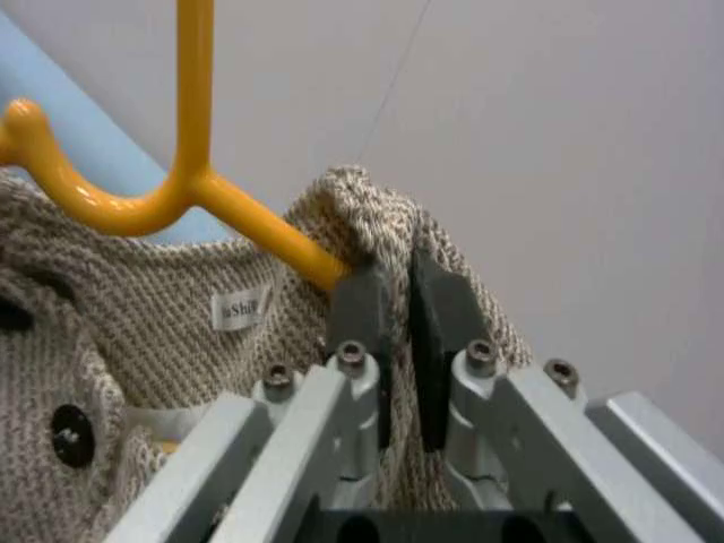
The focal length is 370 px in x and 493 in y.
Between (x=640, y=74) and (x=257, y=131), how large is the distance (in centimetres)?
55.1

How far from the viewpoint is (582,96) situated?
1.539 ft

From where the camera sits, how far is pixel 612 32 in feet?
1.455

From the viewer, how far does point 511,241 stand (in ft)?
1.714

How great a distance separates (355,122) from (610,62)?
339 mm

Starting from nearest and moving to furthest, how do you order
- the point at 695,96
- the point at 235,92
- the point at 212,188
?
1. the point at 212,188
2. the point at 695,96
3. the point at 235,92

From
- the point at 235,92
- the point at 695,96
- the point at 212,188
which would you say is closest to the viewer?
the point at 212,188

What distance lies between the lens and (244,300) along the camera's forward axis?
6.70 inches

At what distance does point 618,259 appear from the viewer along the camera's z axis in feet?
1.585

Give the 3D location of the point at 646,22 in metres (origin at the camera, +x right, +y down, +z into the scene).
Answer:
(0.342, -0.225, 0.433)

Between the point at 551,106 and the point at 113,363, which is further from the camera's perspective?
the point at 551,106

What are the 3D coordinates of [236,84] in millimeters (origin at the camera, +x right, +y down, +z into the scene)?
(-209, -243, 627)

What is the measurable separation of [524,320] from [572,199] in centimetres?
14.1

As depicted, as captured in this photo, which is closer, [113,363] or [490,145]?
[113,363]

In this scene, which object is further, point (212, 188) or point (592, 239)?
point (592, 239)

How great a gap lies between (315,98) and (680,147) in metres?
0.494

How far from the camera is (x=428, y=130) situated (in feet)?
1.754

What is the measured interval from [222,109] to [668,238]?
68.6cm

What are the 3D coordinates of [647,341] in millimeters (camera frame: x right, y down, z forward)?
(385, 67, 484)

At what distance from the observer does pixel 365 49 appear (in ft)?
1.773

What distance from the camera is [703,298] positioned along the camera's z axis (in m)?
0.459

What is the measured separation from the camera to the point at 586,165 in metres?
0.480

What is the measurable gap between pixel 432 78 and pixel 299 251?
0.455 meters
